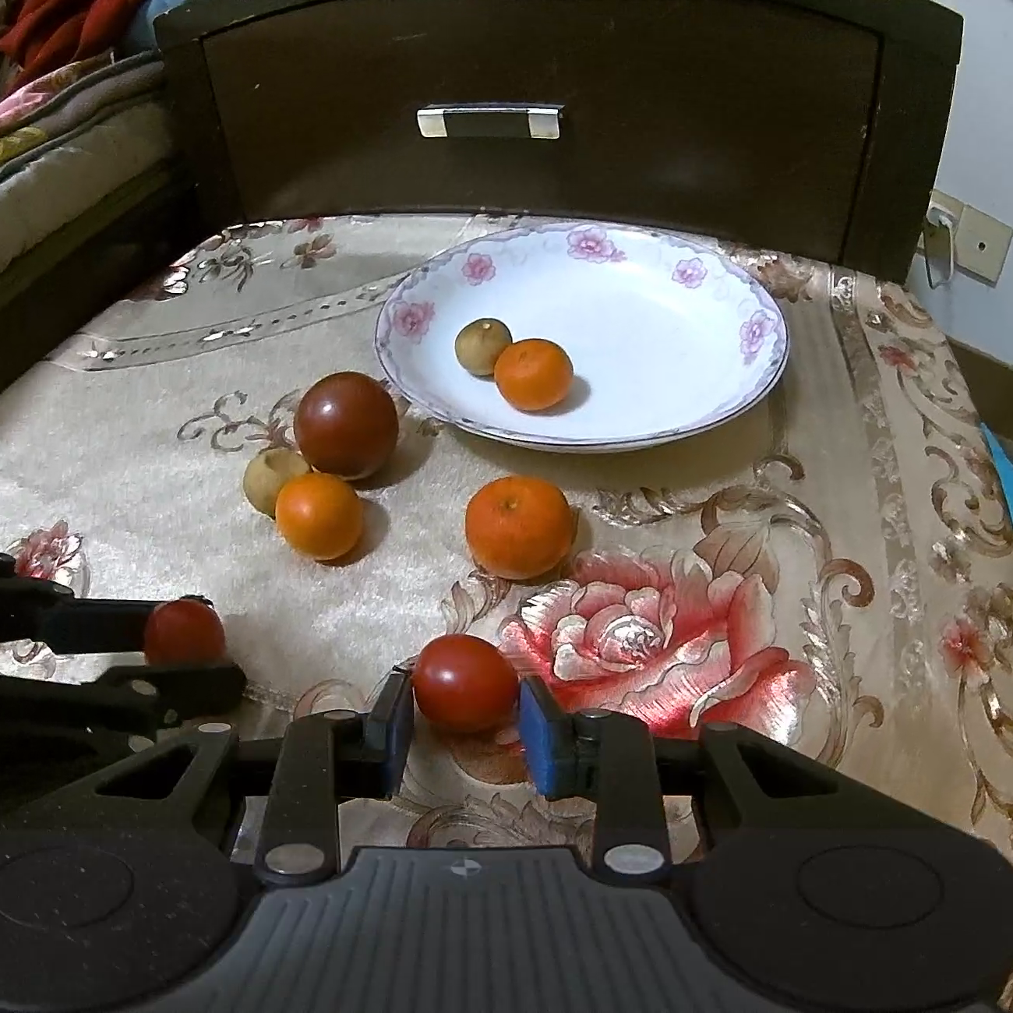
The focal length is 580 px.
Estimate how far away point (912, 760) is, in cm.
13.0
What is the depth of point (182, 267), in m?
0.378
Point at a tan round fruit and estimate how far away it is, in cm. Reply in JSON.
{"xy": [481, 343], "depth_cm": 22.9}
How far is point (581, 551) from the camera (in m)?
0.195
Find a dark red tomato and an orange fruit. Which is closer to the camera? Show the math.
Dark red tomato: at (464, 680), depth: about 13.2 cm
Orange fruit: at (520, 522), depth: about 17.4 cm
Depths: 13.2 < 17.4
Answer: dark red tomato
